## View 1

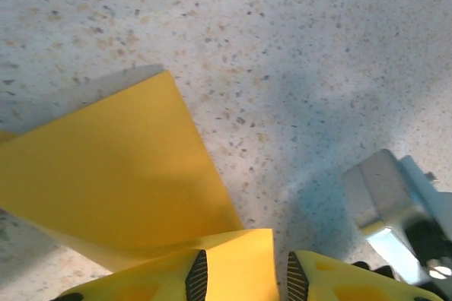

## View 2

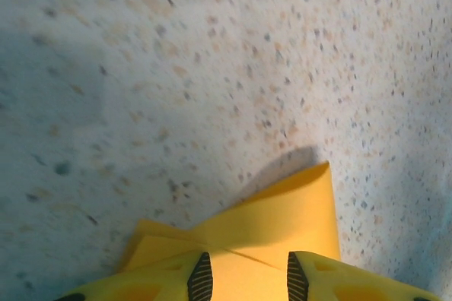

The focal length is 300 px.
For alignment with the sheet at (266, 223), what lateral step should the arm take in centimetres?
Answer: Right: 0.7 cm
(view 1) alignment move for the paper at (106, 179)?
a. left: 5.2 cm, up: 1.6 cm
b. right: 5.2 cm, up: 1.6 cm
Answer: a
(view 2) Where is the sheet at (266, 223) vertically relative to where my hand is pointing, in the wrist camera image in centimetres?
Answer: Up: 0.4 cm
